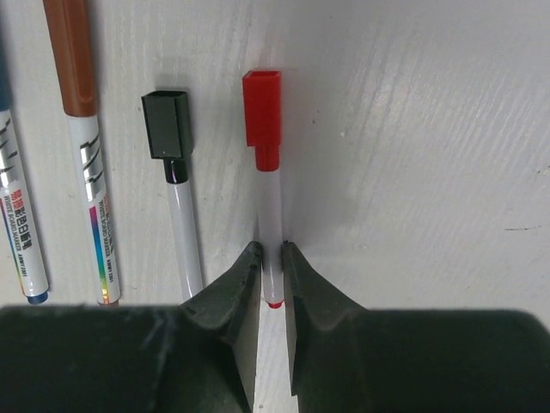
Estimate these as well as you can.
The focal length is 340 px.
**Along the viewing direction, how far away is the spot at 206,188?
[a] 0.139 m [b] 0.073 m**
[a]

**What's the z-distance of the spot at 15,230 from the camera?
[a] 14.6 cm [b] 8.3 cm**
[a]

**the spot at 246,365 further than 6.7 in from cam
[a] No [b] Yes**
[a]

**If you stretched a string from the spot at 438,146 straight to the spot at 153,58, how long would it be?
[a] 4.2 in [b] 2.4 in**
[a]

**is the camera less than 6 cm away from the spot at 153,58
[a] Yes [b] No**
[b]

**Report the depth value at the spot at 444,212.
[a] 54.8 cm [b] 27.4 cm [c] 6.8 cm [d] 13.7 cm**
[d]

